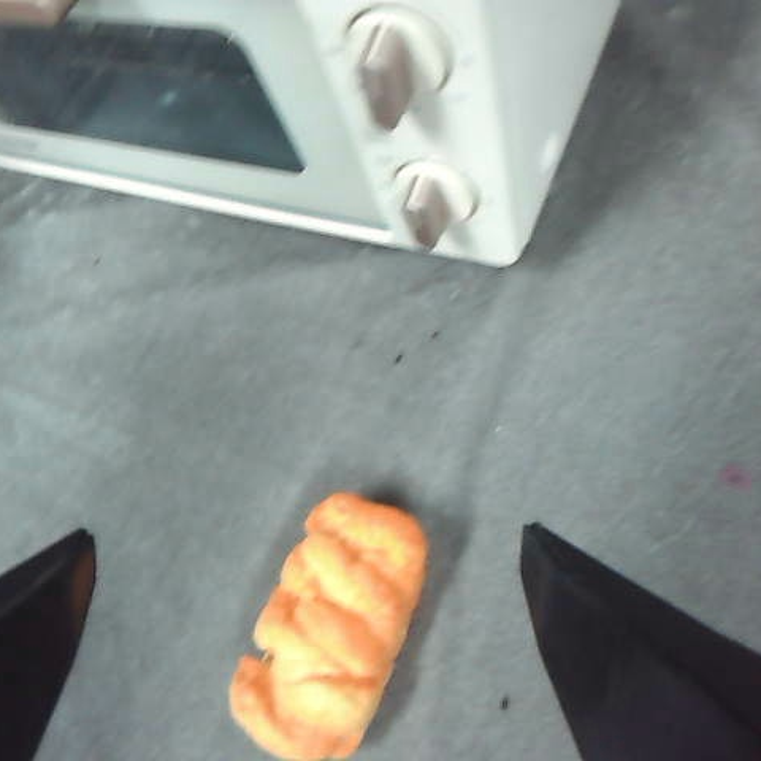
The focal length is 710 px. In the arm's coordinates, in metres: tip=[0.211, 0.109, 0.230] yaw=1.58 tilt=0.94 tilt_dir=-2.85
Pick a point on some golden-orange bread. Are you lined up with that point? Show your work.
Golden-orange bread: at (332, 627)
Going straight down, the gripper lands at: (483, 687)
Offset right in the picture ≈ -0.051 m
Offset up in the picture ≈ 0.018 m
Picture right, in the arm's axes = (cos(yaw), sin(yaw)) = (cos(1.58), sin(1.58)) = (-0.009, 1.000)
Picture up, in the arm's axes = (-sin(yaw), cos(yaw)) = (-1.000, -0.009)
Move = offset right * picture right + offset up * picture up = -0.051 * (-0.009, 1.000) + 0.018 * (-1.000, -0.009) = (-0.018, -0.051) m
New position = tip + move = (0.211, 0.109) + (-0.018, -0.051) = (0.193, 0.058) m
Length of the move = sqrt((-0.018)^2 + (-0.051)^2) = 0.054 m
Lined up (within 0.02 m)? 0.054 >= 0.02, so no
